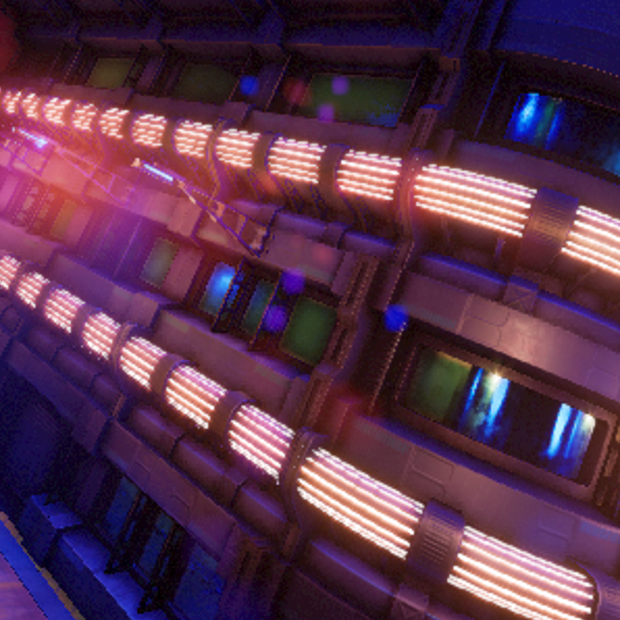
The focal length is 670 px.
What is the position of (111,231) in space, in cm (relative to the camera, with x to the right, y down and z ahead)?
(-521, -214, 1743)

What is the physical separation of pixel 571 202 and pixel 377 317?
3.55 meters

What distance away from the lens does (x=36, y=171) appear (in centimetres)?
1912

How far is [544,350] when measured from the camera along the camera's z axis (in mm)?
9949

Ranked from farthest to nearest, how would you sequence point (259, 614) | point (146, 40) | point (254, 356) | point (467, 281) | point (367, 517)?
point (146, 40) → point (254, 356) → point (259, 614) → point (467, 281) → point (367, 517)

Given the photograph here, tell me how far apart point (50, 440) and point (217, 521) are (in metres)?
6.31

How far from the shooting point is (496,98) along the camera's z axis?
10983mm

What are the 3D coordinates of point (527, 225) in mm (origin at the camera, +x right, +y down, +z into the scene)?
(3107, -1248, 9424)

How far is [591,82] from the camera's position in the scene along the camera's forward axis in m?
10.3

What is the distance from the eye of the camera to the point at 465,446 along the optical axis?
10.5 metres

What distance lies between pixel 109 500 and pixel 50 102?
11.5 metres

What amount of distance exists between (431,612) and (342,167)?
6792 millimetres

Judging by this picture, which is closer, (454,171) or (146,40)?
(454,171)

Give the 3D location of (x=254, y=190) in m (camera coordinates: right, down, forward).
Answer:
(-1.14, -2.54, 13.58)

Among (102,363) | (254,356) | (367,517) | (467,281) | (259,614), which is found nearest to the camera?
(367,517)

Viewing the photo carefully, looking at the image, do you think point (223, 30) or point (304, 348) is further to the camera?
point (223, 30)

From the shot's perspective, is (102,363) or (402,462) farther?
(102,363)

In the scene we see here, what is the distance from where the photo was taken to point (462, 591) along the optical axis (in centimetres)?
1016

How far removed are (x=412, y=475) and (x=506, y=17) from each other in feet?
24.7

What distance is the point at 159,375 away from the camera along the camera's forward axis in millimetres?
12688

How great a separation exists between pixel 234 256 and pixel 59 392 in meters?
5.26

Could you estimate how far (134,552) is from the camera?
1358 cm

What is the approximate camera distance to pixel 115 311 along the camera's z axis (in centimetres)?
1515
